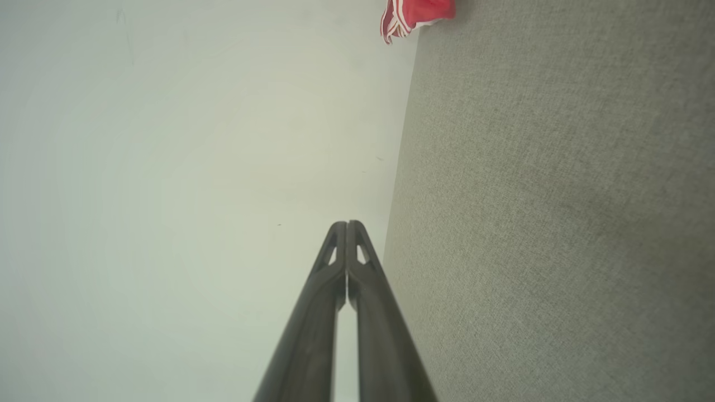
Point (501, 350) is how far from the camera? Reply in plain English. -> Around 19.3 centimeters.
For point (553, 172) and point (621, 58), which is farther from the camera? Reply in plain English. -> It's point (553, 172).
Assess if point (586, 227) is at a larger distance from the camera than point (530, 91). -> No
